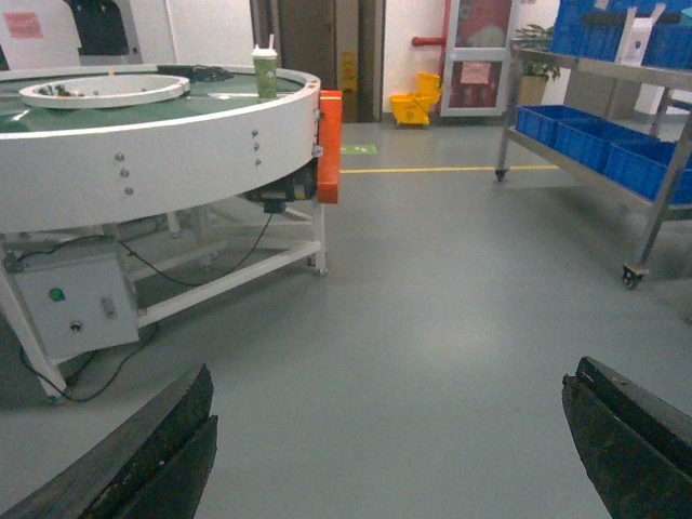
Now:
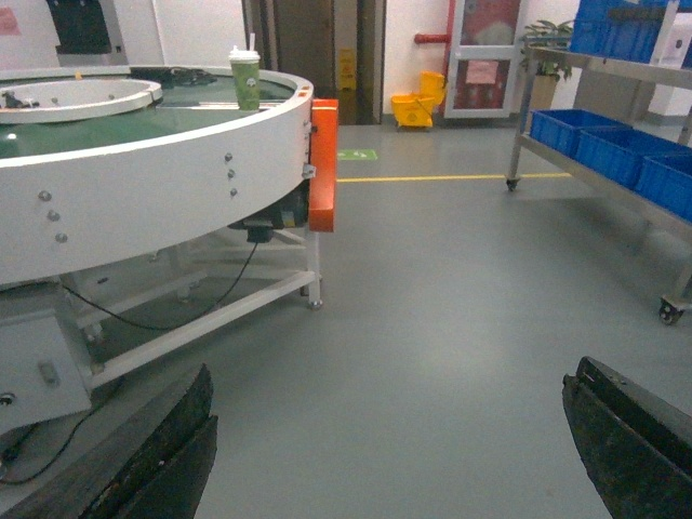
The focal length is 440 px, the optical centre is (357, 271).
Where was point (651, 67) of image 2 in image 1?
[616, 65]
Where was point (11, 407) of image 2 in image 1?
[80, 333]
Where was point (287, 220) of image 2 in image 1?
[298, 192]
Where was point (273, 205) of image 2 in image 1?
[288, 177]
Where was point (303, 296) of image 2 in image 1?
[310, 266]
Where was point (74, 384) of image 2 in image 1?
[127, 319]
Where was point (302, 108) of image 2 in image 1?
[312, 97]
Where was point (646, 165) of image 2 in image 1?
[611, 151]
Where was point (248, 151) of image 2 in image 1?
[270, 129]
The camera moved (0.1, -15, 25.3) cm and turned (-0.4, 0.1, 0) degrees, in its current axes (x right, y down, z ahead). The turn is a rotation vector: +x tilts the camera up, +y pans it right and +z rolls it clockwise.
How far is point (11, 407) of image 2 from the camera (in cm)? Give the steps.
In image 1: (80, 333)
Lens distortion: small
Without the rotation = (80, 333) rotated by (0.4, -0.1, 0) degrees = (79, 330)
Shift in y = 330 − 407 = -77 px
Pixels from centre = 330 − 271 = 59 px
Depth = (focal length × move down − pixels from centre × move ahead) ÷ shift = (440 × (-15) − 59 × 25.3) ÷ (-77) = (-6600 − 1492.7) ÷ (-77) = -8092.7 ÷ (-77) = 105.1 cm
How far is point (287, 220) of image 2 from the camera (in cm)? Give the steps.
In image 1: (298, 192)
Lens distortion: small
Without the rotation = (298, 192) rotated by (0.4, -0.1, 0) degrees = (297, 189)
Shift in y = 189 − 220 = -31 px
Pixels from centre = 189 − 271 = -82 px
Depth = (focal length × move down − pixels from centre × move ahead) ÷ shift = (440 × (-15) − (-82) × 25.3) ÷ (-31) = (-6600 − (-2074.6)) ÷ (-31) = -4525.4 ÷ (-31) = 146.0 cm
